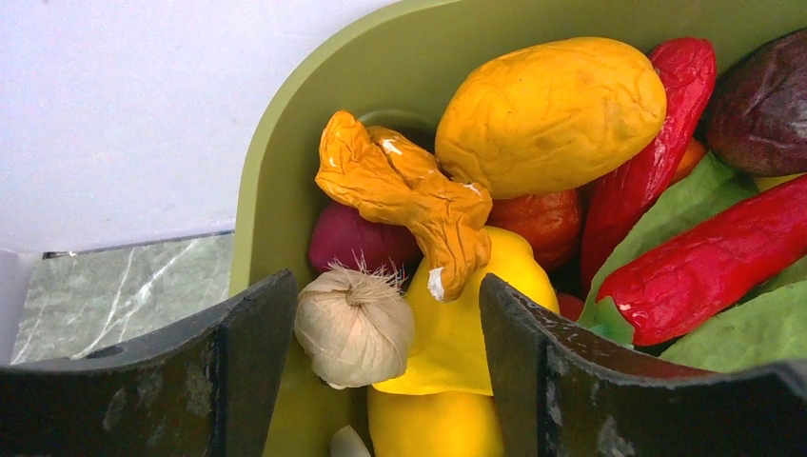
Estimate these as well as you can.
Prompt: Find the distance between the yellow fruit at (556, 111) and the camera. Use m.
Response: About 0.146 meters

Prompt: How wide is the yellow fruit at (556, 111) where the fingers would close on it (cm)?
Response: About 5.6 centimeters

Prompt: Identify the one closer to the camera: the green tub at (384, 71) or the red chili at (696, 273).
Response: The red chili

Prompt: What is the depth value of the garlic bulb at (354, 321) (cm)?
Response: About 14.2 centimeters

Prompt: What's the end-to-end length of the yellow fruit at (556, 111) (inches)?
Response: About 3.3 inches

